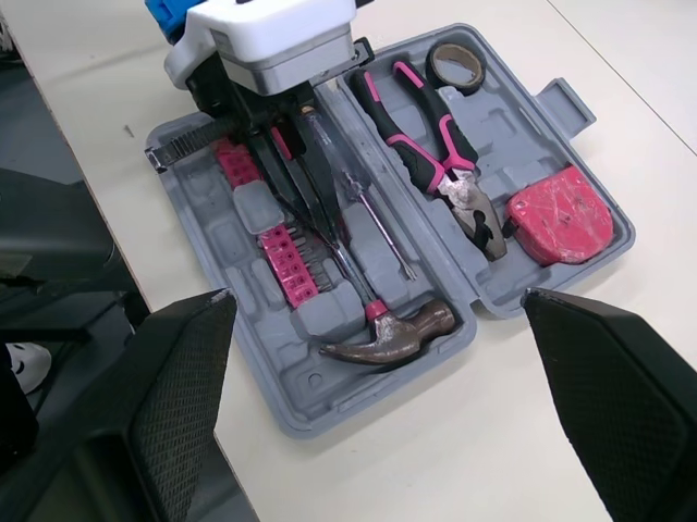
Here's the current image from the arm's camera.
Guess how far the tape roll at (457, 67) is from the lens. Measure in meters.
Roughly 0.308 meters from the viewpoint.
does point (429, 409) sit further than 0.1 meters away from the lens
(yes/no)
Yes.
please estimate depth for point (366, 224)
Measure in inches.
9.9 inches, roughly.
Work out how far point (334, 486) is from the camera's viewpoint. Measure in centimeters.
Its depth is about 21.4 centimeters.
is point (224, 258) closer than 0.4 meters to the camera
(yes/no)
Yes.
